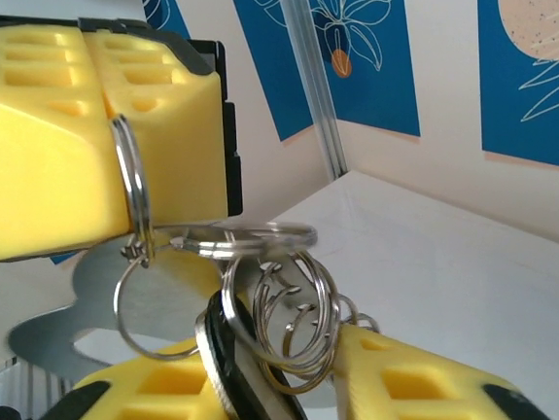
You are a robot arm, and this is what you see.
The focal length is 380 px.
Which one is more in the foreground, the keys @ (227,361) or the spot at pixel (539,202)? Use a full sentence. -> Of the spot at pixel (539,202) and the keys @ (227,361), the one nearer the lens is the keys @ (227,361).
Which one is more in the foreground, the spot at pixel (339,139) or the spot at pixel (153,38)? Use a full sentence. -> Of the spot at pixel (153,38) and the spot at pixel (339,139), the one nearer the lens is the spot at pixel (153,38).
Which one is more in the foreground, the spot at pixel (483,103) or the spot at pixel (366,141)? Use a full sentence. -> Of the spot at pixel (366,141) and the spot at pixel (483,103), the one nearer the lens is the spot at pixel (483,103).
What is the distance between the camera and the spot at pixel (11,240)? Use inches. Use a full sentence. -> The spot at pixel (11,240) is at a depth of 2.6 in.
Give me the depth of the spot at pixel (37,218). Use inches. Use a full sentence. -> In this image, the depth of the spot at pixel (37,218) is roughly 2.4 in.
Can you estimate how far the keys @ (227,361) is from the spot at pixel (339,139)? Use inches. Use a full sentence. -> The Euclidean distance from the spot at pixel (339,139) to the keys @ (227,361) measures 35.2 in.
